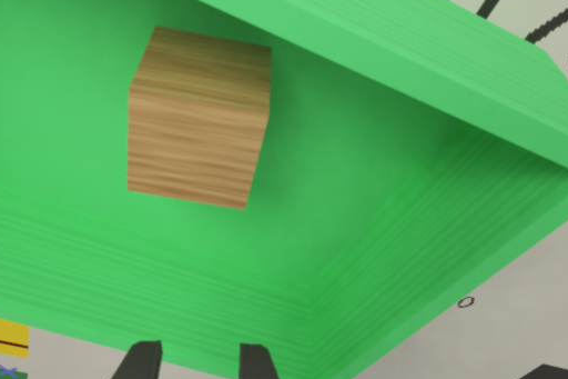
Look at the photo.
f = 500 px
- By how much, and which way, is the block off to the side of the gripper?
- left 0.4 cm
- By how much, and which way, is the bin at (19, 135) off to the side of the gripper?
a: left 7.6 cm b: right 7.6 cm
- a: left 7.6 cm
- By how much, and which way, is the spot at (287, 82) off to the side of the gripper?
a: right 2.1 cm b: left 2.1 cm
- a: right 2.1 cm
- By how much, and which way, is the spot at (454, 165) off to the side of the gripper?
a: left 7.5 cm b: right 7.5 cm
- b: right 7.5 cm
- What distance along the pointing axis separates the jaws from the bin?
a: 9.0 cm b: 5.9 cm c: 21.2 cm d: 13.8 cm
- a: 9.0 cm
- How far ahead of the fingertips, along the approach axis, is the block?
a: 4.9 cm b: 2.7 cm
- a: 4.9 cm
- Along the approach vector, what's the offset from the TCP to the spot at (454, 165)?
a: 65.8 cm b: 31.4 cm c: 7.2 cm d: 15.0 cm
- c: 7.2 cm
